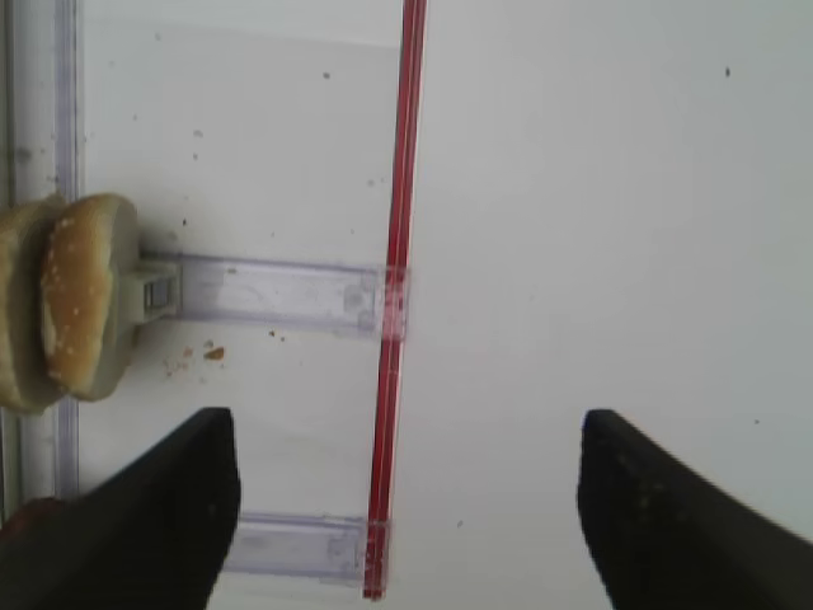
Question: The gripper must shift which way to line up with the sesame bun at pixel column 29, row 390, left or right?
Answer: My answer: left.

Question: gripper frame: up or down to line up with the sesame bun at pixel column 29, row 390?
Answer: You'd move down.

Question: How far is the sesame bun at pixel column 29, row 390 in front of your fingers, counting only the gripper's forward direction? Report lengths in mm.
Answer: Still 111 mm.

